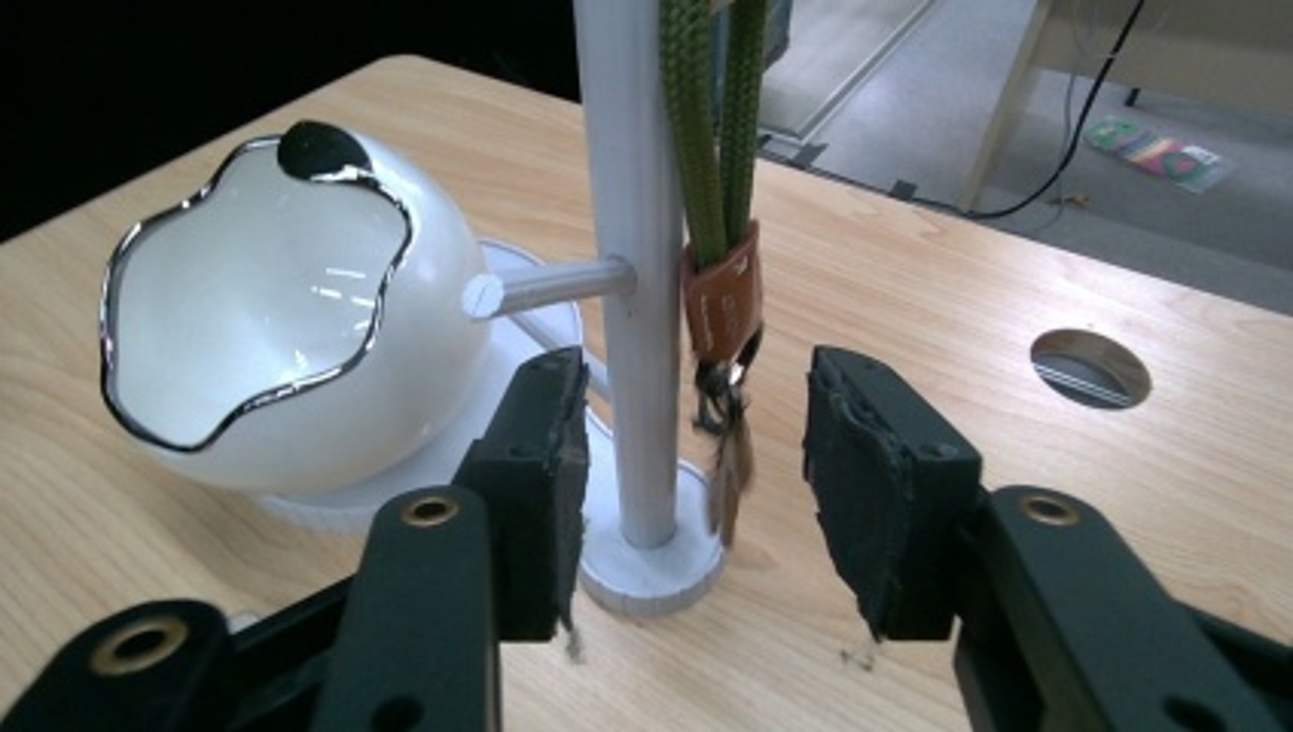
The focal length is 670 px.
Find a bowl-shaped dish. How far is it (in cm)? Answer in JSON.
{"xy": [294, 343], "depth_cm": 28.3}
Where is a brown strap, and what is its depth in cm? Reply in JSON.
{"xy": [724, 288], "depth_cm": 13.8}
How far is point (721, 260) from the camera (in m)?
0.14
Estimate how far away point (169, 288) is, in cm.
25.4
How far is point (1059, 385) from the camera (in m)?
0.30
